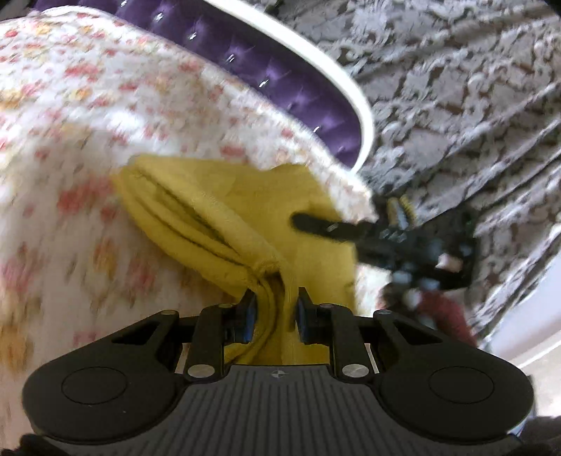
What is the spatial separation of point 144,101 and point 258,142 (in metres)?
0.20

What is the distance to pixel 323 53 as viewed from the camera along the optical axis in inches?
19.67

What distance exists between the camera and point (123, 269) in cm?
15.7

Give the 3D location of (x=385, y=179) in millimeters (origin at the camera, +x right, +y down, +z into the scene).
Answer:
(358, -181, 799)

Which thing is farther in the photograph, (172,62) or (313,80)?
(313,80)

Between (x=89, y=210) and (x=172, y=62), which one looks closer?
(x=89, y=210)

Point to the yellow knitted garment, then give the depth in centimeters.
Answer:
(217, 224), 14.0 centimeters

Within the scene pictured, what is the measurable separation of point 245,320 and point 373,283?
426mm

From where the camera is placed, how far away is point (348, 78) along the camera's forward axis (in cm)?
54.3

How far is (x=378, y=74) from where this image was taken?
55.3cm

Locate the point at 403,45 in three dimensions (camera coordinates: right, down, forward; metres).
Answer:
(0.315, -0.471, 0.469)

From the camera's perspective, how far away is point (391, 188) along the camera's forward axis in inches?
32.34

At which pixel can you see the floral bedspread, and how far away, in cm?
[70,140], 16.6 cm

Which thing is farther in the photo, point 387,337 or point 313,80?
point 313,80

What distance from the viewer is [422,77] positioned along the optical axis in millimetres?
513

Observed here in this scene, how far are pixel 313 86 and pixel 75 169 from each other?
52.1 centimetres

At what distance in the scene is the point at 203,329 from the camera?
7.9 cm

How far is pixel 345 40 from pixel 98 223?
1.964ft

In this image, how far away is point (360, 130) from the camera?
643 mm
